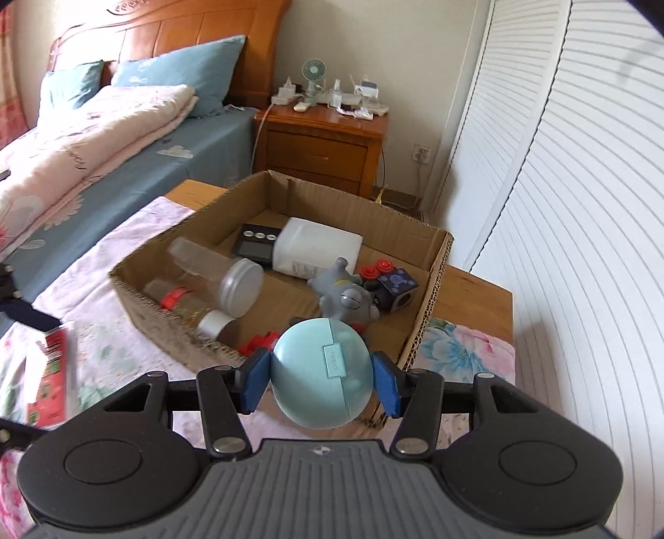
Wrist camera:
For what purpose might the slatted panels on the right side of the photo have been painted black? The panels are white, not black.
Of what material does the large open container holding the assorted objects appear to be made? It appears to be made of corrugated cardboard.
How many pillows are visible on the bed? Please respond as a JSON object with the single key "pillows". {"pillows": 2}
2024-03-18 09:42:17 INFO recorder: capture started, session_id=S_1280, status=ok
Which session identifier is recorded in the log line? S_1280
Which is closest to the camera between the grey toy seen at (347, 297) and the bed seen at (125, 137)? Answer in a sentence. The grey toy is closer.
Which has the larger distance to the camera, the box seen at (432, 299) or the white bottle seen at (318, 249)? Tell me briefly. the white bottle
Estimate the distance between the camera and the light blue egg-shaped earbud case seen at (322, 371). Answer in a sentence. The camera is 5 inches from the light blue egg-shaped earbud case seen at (322, 371).
